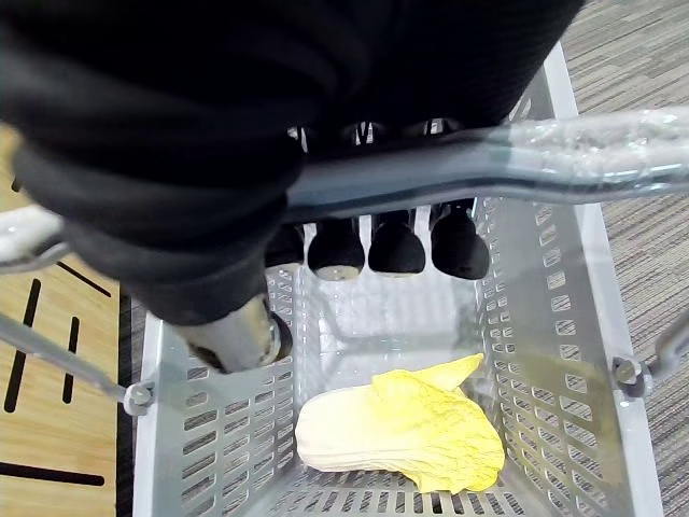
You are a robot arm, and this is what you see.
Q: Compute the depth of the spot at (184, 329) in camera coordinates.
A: 7 cm
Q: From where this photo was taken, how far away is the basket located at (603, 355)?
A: 15 cm
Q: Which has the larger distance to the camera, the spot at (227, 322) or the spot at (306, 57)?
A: the spot at (227, 322)
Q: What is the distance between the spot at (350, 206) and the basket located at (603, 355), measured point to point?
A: 15 cm
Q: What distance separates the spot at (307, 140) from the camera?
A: 7 cm
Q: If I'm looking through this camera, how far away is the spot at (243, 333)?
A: 8 cm
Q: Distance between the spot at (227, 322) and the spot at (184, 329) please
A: 1 cm
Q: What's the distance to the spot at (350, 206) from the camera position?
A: 7 cm
